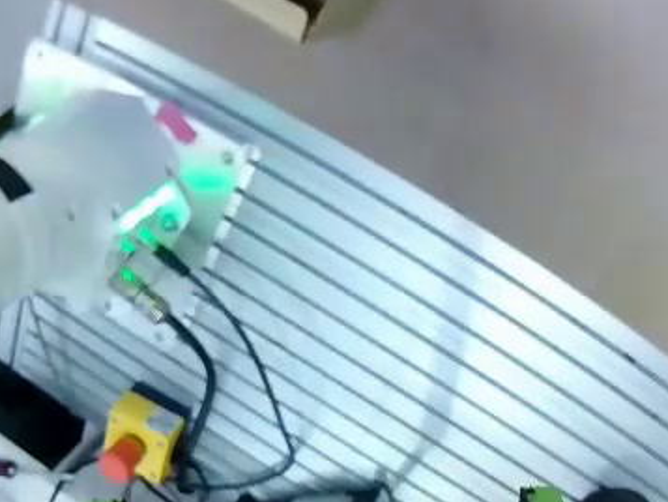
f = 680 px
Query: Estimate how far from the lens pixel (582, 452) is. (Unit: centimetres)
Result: Approximately 56.8cm.
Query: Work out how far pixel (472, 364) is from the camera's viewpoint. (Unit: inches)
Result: Roughly 22.4in from the viewpoint.
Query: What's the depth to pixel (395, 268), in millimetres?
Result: 557mm.
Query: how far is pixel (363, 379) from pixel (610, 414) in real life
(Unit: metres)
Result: Best guess: 0.225m.
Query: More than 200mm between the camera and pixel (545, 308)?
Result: yes
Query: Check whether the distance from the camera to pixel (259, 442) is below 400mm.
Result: no
